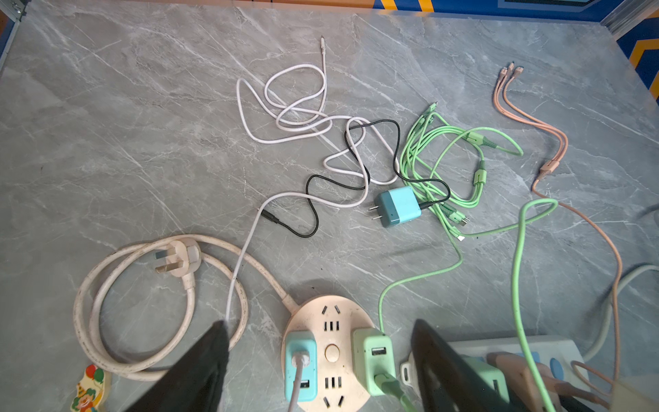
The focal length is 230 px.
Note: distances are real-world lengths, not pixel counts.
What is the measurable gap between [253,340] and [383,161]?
0.880 feet

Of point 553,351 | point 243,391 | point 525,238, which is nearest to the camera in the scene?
point 243,391

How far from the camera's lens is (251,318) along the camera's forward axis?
25.4 cm

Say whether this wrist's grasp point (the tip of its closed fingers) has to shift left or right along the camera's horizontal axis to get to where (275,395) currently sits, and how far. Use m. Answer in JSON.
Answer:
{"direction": "left", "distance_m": 0.046}

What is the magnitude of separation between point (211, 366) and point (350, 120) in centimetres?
32.0

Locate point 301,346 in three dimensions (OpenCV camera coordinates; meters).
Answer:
(-0.016, 0.109, 0.186)

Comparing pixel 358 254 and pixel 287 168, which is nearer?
pixel 358 254

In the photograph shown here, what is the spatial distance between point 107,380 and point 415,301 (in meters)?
0.326

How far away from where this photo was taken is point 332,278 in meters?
0.277

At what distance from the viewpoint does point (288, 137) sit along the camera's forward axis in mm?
323

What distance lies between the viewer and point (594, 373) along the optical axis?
0.245 meters

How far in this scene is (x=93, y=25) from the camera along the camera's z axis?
1.151 feet

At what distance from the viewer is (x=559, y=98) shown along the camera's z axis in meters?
0.425

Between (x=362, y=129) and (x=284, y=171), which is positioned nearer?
(x=284, y=171)

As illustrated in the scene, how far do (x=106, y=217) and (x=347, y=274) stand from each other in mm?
289

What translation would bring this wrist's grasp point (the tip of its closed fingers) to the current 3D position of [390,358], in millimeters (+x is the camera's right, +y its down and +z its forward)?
(58, 70, 96)

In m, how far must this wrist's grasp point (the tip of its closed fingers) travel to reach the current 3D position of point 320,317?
0.153

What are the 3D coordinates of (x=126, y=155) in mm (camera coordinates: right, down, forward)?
(-249, -54, 294)

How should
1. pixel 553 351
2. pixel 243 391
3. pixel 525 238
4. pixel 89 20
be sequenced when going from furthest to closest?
1. pixel 89 20
2. pixel 525 238
3. pixel 553 351
4. pixel 243 391

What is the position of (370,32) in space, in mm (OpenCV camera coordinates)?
(90, -286, 419)

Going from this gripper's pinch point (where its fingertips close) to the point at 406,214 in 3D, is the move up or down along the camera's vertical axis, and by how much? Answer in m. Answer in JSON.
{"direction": "up", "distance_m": 0.036}

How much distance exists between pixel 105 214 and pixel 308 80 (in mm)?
317

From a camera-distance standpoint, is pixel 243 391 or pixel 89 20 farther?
pixel 89 20

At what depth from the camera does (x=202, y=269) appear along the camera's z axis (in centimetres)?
26.3

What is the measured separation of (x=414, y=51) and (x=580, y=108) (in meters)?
0.321

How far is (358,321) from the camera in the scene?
0.238 meters

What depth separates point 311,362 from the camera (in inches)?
7.20
